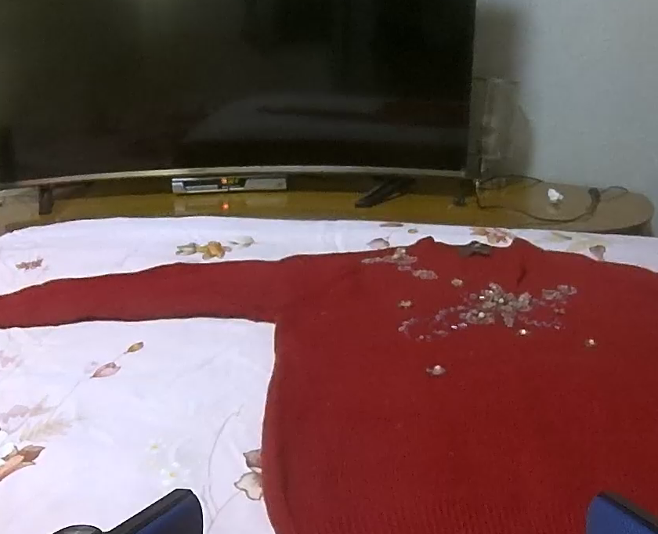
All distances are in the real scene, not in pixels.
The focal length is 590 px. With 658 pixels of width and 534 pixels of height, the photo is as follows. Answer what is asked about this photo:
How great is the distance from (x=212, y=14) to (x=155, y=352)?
896 millimetres

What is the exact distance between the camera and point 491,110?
4.281ft

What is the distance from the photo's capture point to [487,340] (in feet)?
1.77

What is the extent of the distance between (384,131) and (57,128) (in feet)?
2.56

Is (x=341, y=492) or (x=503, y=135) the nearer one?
(x=341, y=492)

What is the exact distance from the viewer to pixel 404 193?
1.29m

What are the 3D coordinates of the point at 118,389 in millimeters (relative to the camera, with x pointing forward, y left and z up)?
(491, 192, -104)

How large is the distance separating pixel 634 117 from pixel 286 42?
93.5 cm

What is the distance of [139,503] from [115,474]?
0.127 ft

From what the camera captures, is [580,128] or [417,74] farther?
[580,128]

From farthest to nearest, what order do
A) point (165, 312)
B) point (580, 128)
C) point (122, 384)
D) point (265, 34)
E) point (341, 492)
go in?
point (580, 128)
point (265, 34)
point (165, 312)
point (122, 384)
point (341, 492)

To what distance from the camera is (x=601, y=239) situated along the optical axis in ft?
2.61

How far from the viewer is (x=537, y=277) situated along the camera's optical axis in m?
0.67

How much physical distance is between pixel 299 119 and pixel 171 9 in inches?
15.42

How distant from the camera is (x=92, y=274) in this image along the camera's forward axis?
0.71 meters

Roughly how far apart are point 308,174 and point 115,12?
0.60 meters

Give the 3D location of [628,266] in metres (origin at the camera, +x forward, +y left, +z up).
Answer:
(0.688, -0.390, 0.010)

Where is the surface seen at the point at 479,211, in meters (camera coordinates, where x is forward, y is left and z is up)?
(1.185, -0.313, 0.120)

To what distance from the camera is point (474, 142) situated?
1320mm

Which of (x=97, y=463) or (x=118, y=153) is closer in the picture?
(x=97, y=463)

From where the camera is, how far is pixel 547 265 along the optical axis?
0.69m

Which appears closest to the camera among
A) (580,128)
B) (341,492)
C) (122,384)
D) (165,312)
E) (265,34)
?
(341,492)

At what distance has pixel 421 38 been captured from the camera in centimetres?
115.1
